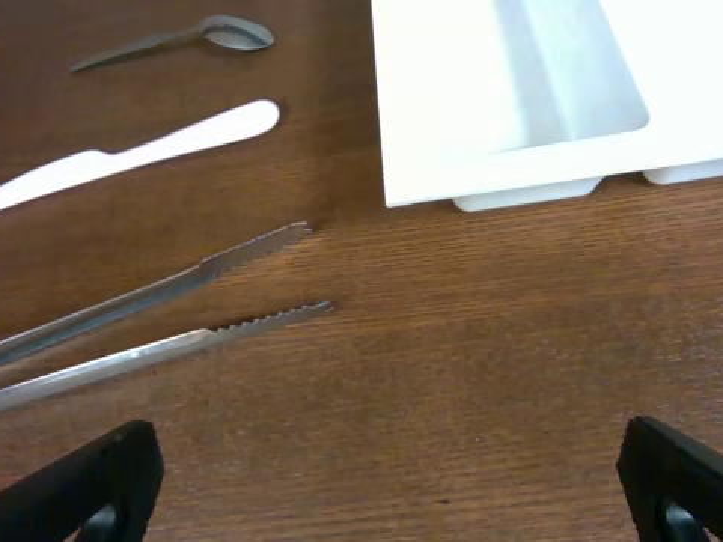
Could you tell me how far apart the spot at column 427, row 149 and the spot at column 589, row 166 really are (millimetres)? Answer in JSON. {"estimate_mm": 55}
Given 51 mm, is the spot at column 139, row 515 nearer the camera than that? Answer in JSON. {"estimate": false}
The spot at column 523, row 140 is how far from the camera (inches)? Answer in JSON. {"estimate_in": 8.6}
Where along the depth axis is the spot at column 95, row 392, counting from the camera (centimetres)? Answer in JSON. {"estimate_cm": 20.9}
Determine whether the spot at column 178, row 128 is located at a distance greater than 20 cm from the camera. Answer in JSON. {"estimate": true}
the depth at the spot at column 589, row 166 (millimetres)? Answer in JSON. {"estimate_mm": 158}
